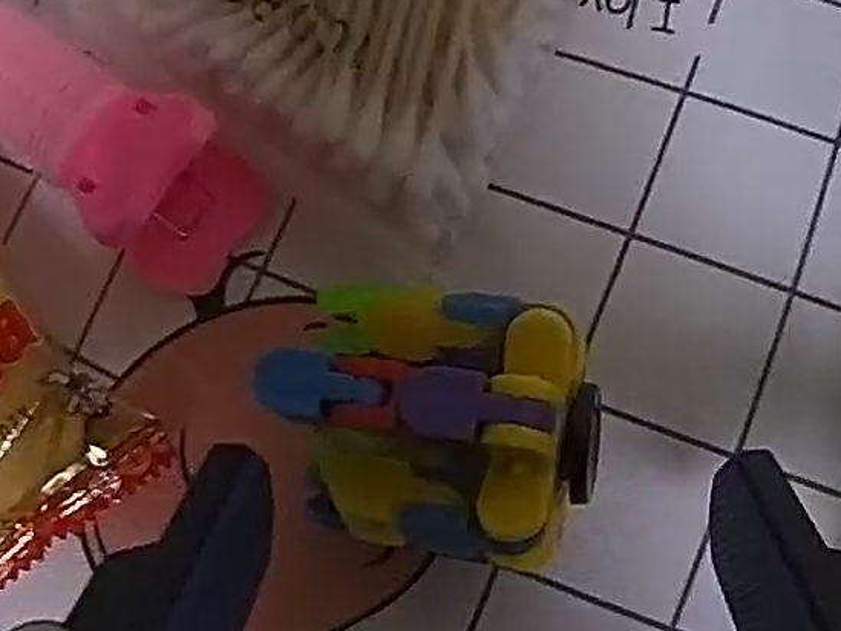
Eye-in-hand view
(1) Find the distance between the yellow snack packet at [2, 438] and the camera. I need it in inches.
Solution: It's roughly 5.4in from the lens.
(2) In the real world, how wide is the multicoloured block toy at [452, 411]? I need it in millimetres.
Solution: 46mm or so.
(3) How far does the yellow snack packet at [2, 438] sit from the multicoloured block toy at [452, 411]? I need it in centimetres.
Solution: It comes to 8.0cm.
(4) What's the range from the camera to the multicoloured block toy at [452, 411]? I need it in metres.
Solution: The multicoloured block toy at [452, 411] sits about 0.115m away.
